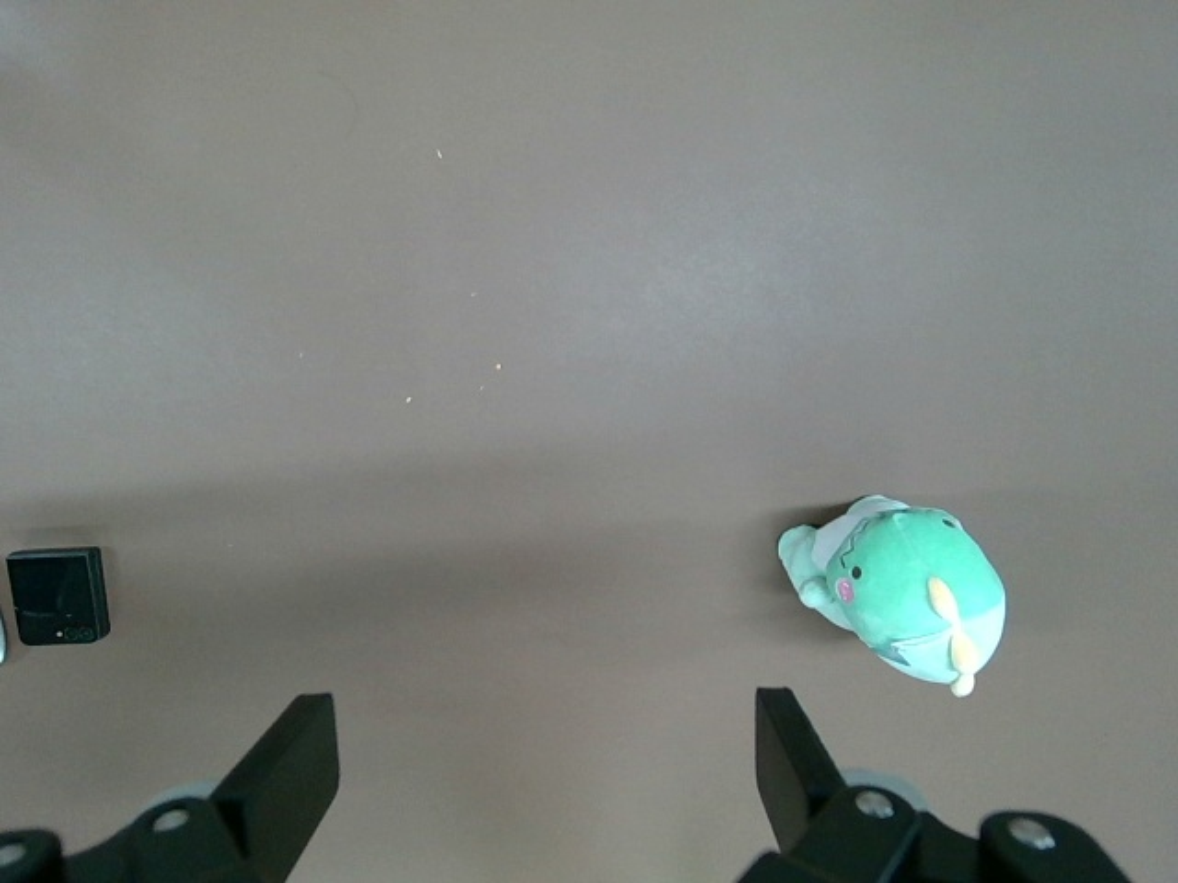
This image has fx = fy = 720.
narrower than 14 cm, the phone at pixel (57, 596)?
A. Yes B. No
A
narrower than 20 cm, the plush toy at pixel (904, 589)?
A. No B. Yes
B
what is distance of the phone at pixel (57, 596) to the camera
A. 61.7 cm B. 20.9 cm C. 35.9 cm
A
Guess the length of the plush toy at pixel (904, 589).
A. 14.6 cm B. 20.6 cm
A
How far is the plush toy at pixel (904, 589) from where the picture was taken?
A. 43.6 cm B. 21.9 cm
A
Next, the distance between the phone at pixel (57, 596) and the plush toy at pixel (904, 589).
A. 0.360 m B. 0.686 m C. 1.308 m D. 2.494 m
B
